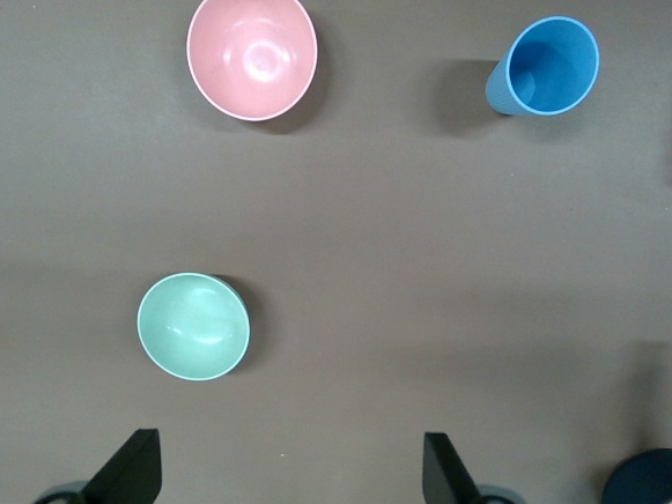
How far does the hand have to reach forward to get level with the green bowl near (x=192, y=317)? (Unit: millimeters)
413 mm.
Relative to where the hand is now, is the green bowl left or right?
Left.
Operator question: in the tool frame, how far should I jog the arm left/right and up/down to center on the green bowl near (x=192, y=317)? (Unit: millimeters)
Left: 157 mm; down: 37 mm.
